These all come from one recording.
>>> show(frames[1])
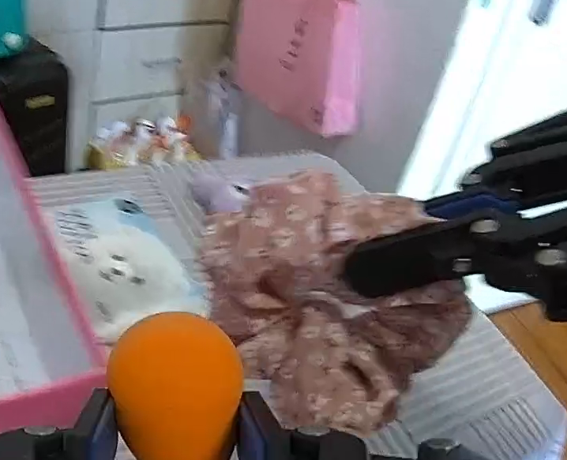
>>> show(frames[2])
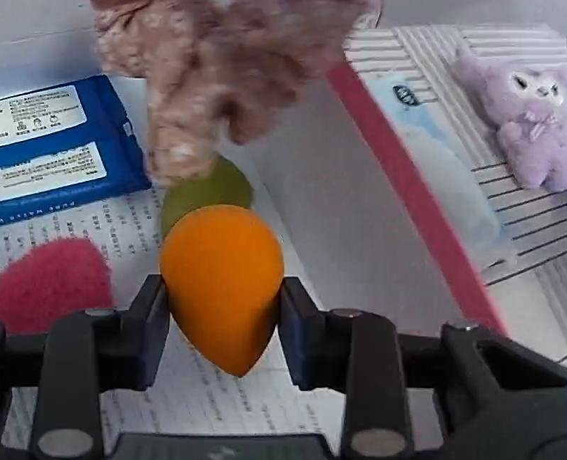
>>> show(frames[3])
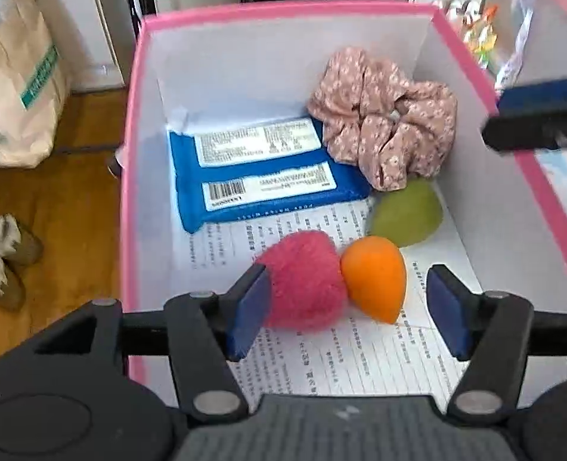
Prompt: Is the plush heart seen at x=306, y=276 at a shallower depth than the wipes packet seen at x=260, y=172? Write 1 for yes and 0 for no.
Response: 1

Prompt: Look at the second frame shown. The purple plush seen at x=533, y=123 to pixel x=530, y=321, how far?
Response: About 133 millimeters.

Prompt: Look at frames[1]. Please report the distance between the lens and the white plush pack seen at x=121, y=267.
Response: About 410 millimeters.

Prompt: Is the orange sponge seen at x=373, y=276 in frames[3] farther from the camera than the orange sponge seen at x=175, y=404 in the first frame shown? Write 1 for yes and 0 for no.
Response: 1

